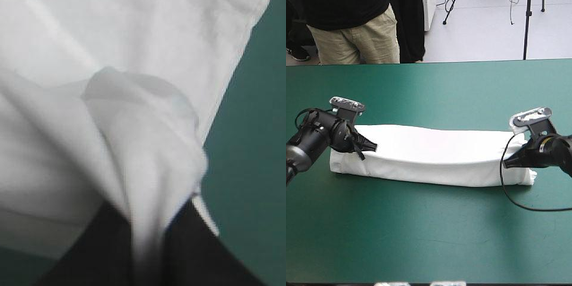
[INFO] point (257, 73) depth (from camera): 27.0 centimetres
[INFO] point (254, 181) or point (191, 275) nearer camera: point (191, 275)
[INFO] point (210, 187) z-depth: 26.2 centimetres
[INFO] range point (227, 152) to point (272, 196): 3.7 centimetres
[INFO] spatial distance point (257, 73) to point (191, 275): 21.3 centimetres
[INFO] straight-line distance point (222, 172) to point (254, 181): 2.0 centimetres
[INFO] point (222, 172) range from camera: 26.3 centimetres
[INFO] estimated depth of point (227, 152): 26.4 centimetres
